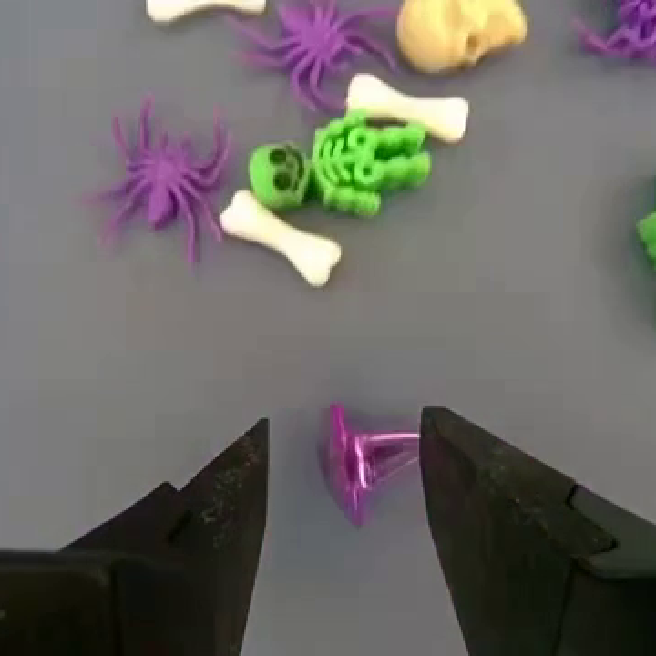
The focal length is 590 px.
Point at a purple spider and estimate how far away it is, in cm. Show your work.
Pixel: (321, 39)
Endpoints: (246, 56), (390, 56)
Size in pixels = 390 − 246 = 144 px
Real size ≈ 3.0 cm
Distance = focal length × real size ÷ size in pixels = 590 × 3.0 ÷ 144 = 12.3 cm
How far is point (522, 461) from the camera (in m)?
0.081
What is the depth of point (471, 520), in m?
0.082
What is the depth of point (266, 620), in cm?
11.6
